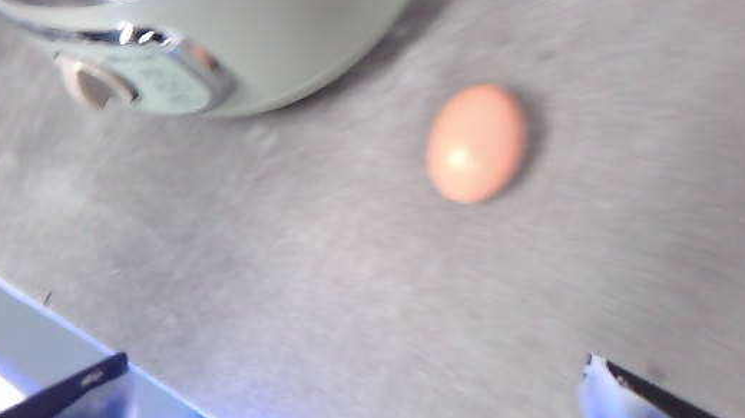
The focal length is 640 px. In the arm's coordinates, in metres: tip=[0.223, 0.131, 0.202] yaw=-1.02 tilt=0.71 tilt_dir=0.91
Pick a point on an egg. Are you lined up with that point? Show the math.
Egg: pixel (479, 139)
Where the gripper would land, going straight down: (472, 408)
Offset right in the image ≈ 0.014 m
Offset up in the image ≈ 0.120 m
Image right, in the arm's axes = (cos(yaw), sin(yaw)) = (cos(-1.02), sin(-1.02)) = (0.523, -0.852)
Image up, in the arm's axes = (-sin(yaw), cos(yaw)) = (0.852, 0.523)
Move = offset right × image right + offset up × image up = 0.014 × (0.523, -0.852) + 0.120 × (0.852, 0.523) = (0.110, 0.051) m
New position = tip + move = (0.223, 0.131) + (0.110, 0.051) = (0.333, 0.182) m
Length of the move = √(0.110² + 0.051²) = 0.121 m
Lined up (within 0.02 m)? 0.121 ≥ 0.02, so no
